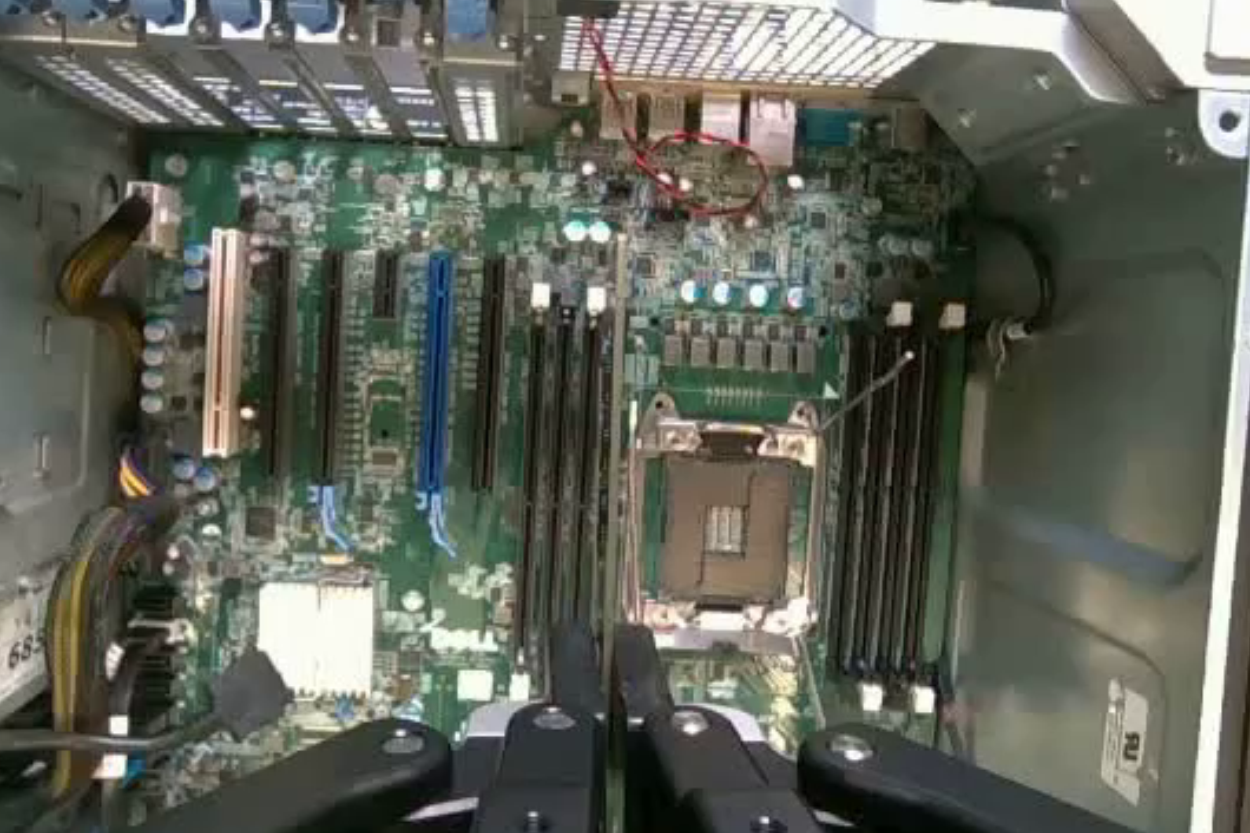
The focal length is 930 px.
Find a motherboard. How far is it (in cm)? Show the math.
Pixel: (472, 397)
Opposite edges: (131, 473), (953, 422)
Size in pixels = √((953 − 131)² + (473 − 422)²) = 824 px
Real size ≈ 31.0 cm
Depth = focal length × real size ÷ size in pixels = 930 × 31.0 ÷ 824 = 35.0 cm
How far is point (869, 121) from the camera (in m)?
0.35
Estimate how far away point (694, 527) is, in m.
0.36
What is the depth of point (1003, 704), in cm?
32.9
